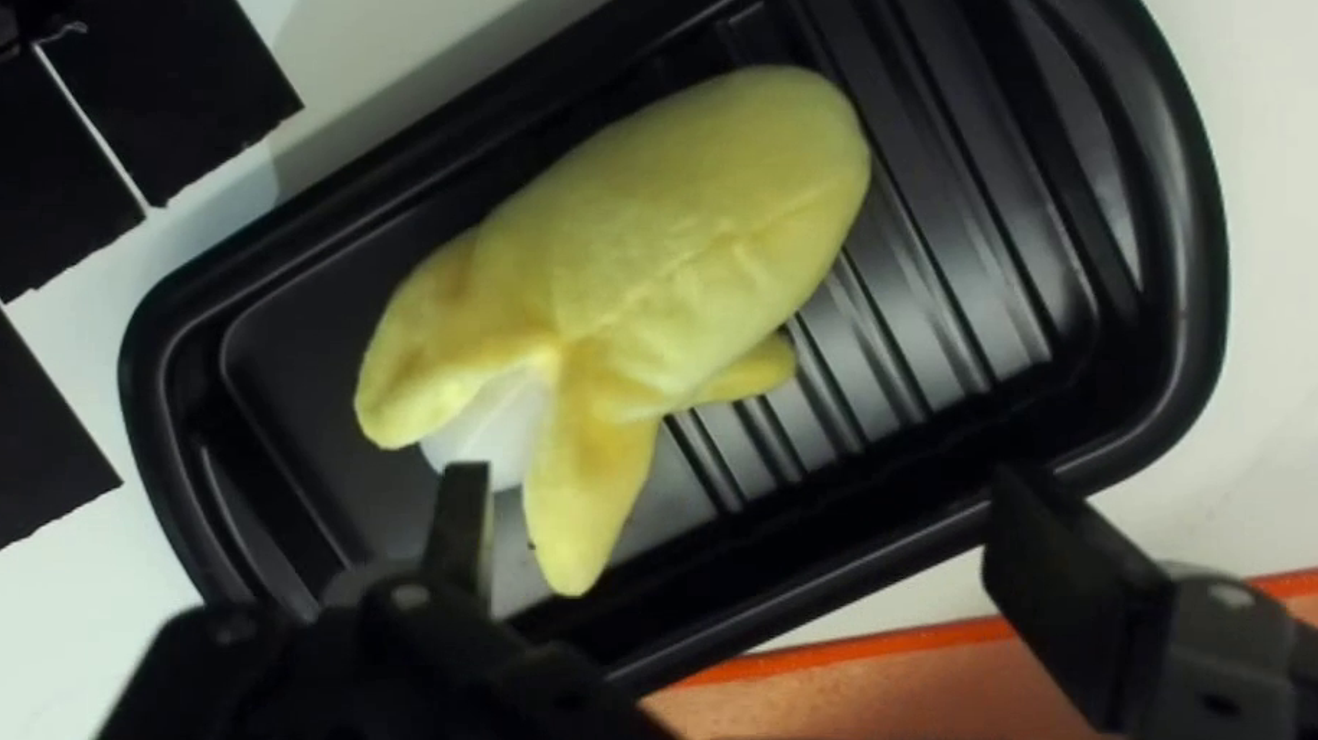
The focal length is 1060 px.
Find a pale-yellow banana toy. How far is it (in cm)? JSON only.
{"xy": [618, 288], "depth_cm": 22.7}
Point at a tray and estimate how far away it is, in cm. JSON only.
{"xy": [1009, 324], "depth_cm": 25.9}
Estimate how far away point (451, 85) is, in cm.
25.9
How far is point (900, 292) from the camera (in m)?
0.259
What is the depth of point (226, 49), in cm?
26.1
